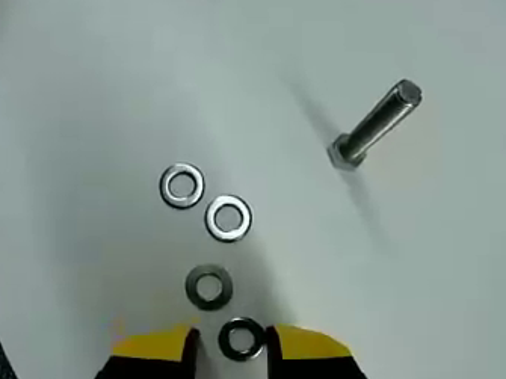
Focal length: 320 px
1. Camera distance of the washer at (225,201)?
From the viewpoint of this photo, the washer at (225,201) is 134 mm away.
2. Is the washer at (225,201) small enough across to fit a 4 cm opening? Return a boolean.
true
